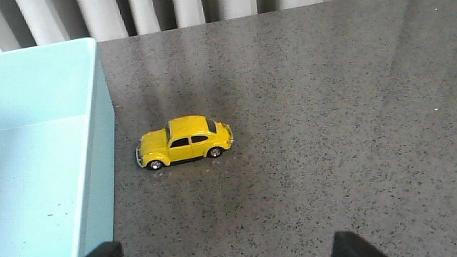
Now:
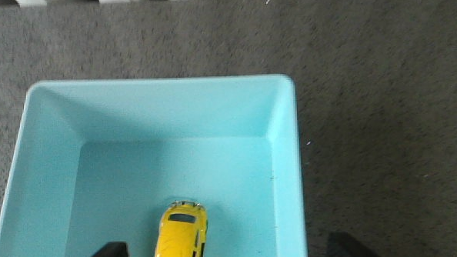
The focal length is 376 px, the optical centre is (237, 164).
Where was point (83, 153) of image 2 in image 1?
out of view
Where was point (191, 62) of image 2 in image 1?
hidden
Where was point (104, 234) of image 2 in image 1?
out of view
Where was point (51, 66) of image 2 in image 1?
out of view
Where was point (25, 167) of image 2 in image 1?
out of view
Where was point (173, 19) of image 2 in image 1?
hidden
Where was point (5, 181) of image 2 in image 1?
out of view
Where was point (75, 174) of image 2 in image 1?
out of view
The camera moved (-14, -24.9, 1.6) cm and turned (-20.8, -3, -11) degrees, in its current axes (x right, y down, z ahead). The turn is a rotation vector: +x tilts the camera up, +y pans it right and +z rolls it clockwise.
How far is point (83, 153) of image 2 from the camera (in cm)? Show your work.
In image 1: out of view, so can't triangulate
Depth by eye ≈ 43.0 cm
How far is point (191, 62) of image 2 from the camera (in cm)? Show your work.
In image 1: hidden, so can't triangulate
Depth by eye ≈ 47.8 cm
